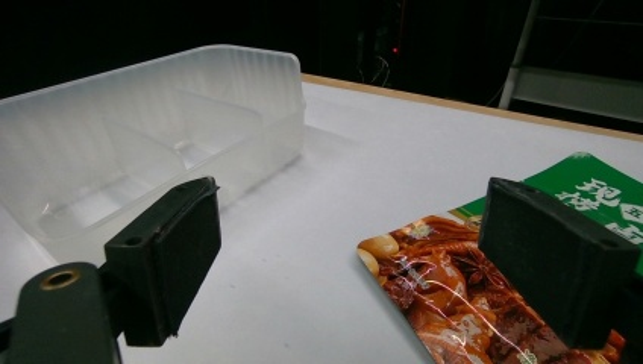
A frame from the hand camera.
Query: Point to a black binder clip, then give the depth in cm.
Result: I can't find the black binder clip in this picture.
